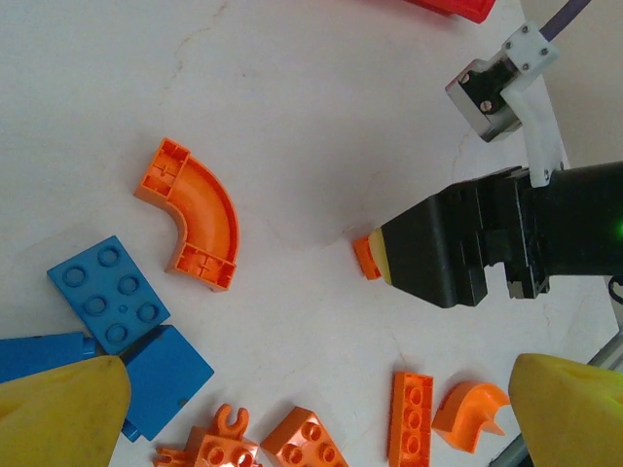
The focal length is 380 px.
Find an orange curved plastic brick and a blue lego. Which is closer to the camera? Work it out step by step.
Orange curved plastic brick: pixel (178, 185), depth: about 21.0 cm
Blue lego: pixel (102, 284), depth: about 17.4 cm
Depths: 17.4 < 21.0
Closer: blue lego
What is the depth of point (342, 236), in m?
0.284
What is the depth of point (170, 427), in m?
0.195
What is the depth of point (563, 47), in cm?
60.2
